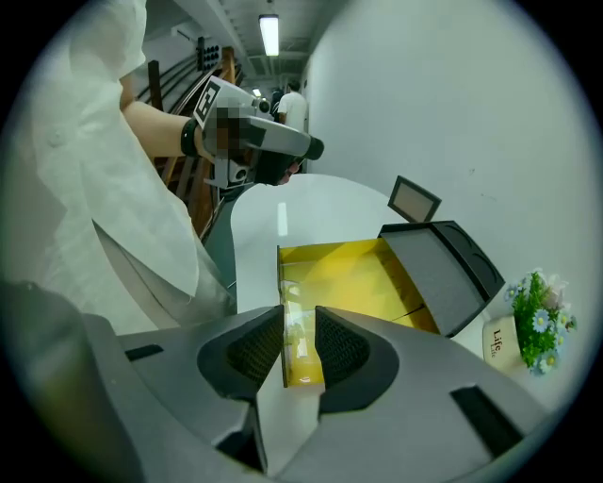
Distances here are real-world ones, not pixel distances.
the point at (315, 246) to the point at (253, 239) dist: 0.154 metres
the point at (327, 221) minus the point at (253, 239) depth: 0.054 metres
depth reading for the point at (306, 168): 2.682 metres
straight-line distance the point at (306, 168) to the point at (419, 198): 2.703 metres
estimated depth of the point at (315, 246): 0.250 metres
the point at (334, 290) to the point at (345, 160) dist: 1.092 metres
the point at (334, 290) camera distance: 0.233 metres
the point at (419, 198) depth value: 0.328 metres
